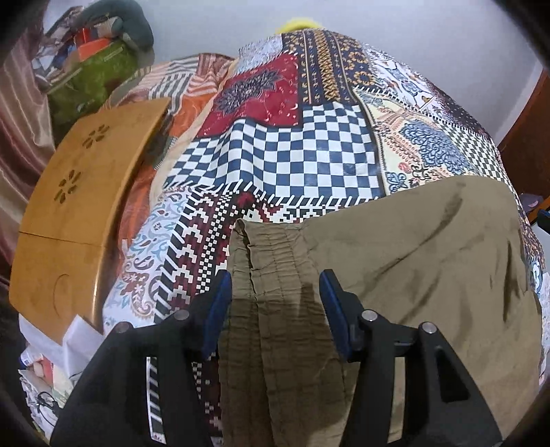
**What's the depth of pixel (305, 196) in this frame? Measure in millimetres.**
About 219 mm

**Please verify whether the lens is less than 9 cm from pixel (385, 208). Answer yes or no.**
No

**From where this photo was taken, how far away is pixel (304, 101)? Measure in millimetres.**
About 263 mm

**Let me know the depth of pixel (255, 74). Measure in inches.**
About 12.3 in

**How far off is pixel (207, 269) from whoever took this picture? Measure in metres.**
About 0.155 m

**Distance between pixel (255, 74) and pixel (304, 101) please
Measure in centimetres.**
About 13.1 cm

